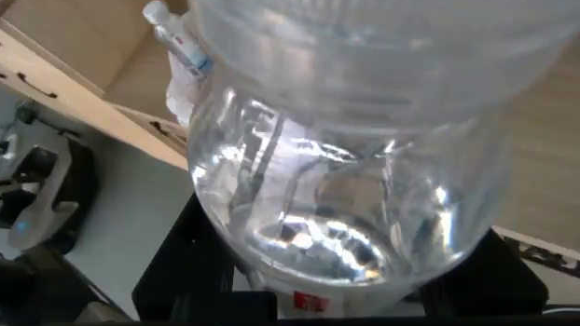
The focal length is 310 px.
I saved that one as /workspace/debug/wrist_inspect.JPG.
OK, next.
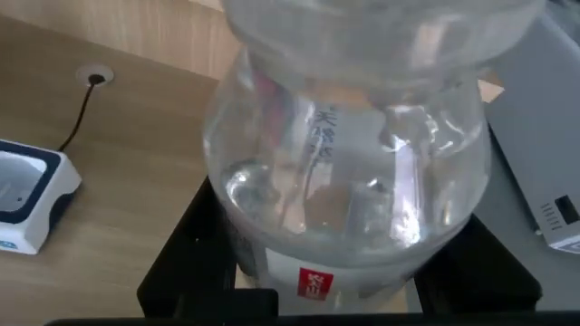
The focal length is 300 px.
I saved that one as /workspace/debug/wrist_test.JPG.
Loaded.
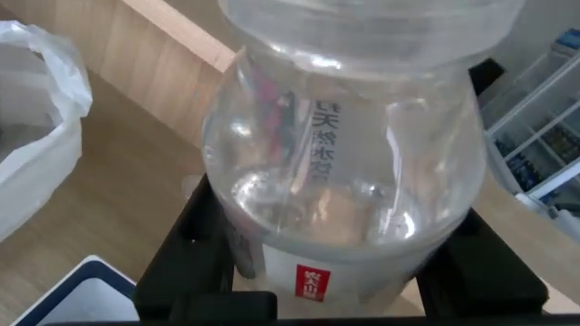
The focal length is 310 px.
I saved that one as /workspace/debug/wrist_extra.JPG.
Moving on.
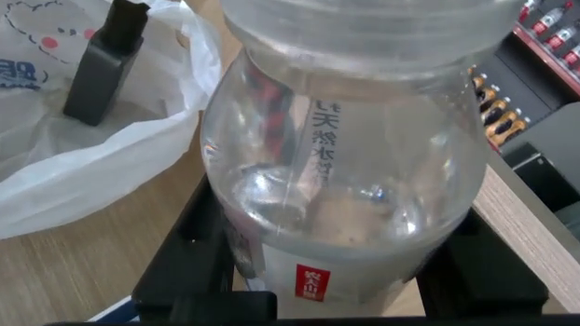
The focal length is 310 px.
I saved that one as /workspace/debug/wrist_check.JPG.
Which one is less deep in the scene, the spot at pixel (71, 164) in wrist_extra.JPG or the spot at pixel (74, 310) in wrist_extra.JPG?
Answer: the spot at pixel (74, 310) in wrist_extra.JPG
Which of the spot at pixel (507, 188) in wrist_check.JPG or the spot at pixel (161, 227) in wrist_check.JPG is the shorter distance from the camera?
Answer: the spot at pixel (507, 188) in wrist_check.JPG
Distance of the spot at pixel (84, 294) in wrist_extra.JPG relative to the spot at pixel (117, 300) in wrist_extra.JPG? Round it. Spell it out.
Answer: three centimetres
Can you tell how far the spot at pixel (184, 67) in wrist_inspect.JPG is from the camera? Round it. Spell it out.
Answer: fifty-eight centimetres
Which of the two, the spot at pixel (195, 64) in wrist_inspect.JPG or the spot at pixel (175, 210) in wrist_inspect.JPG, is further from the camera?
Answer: the spot at pixel (175, 210) in wrist_inspect.JPG
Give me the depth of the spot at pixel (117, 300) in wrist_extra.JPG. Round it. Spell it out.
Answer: twenty-seven centimetres
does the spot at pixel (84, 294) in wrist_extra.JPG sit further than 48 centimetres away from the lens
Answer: no
